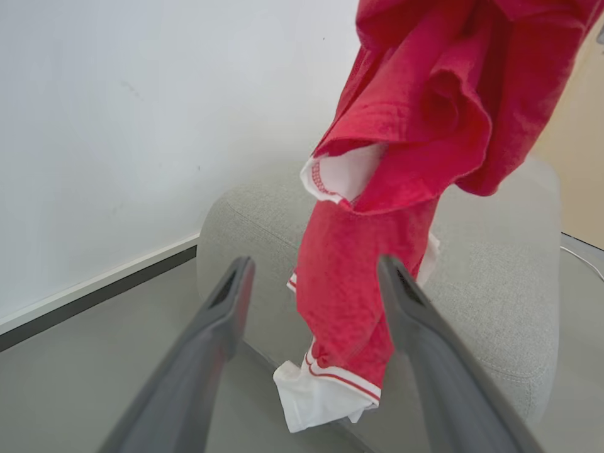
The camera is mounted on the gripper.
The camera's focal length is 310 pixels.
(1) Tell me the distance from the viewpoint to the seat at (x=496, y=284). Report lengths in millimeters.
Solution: About 399 millimeters
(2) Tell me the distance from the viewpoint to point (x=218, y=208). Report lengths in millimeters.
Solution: About 524 millimeters
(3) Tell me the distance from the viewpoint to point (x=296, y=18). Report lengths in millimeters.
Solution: About 765 millimeters
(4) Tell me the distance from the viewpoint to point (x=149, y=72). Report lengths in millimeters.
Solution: About 566 millimeters
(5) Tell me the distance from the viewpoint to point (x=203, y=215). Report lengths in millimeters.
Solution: About 829 millimeters
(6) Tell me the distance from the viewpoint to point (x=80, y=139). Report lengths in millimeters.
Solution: About 524 millimeters
